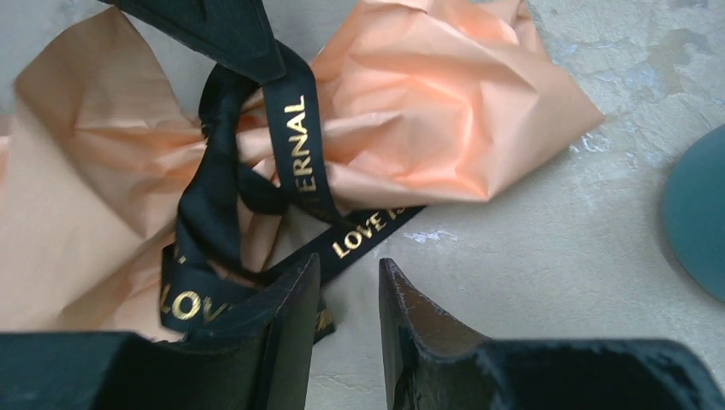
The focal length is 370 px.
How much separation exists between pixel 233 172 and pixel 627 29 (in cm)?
23.2

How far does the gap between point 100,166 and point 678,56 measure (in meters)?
0.295

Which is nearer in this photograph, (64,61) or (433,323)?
(433,323)

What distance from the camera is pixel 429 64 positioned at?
166 millimetres

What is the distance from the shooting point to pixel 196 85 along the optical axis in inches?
10.75

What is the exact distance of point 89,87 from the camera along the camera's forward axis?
0.510 feet

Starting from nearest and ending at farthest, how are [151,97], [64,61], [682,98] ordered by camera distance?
[64,61]
[151,97]
[682,98]

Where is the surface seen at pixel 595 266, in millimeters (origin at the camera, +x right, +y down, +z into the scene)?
(119, 31, 191)

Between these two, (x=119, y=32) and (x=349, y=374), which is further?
(x=349, y=374)

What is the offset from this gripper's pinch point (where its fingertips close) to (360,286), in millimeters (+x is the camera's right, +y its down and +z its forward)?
(3, 23, 70)

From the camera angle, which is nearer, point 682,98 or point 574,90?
point 574,90

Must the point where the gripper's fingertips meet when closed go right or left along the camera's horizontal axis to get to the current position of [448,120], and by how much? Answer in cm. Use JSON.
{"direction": "right", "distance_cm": 4.5}

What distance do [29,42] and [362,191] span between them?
1.184ft

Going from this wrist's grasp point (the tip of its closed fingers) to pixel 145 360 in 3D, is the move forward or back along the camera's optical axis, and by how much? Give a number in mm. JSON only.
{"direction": "back", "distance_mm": 114}

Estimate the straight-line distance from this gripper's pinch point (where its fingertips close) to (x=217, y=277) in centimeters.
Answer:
6.2

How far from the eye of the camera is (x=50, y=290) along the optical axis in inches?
5.38

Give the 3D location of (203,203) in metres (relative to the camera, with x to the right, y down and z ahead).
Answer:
(-0.075, -0.001, 0.169)

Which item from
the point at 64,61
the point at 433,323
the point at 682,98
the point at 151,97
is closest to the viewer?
the point at 433,323

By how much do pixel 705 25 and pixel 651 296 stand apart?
15.2 cm

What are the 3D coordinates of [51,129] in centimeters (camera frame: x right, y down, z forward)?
(-12.2, -3.0, 14.1)

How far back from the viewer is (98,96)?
15.8 cm

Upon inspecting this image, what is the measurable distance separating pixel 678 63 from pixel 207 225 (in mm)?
261

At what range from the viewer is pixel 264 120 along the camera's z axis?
0.184 m

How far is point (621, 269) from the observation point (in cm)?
18.8

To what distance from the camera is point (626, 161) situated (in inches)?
7.75

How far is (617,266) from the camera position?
0.189 meters

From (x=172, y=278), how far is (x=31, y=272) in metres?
0.047
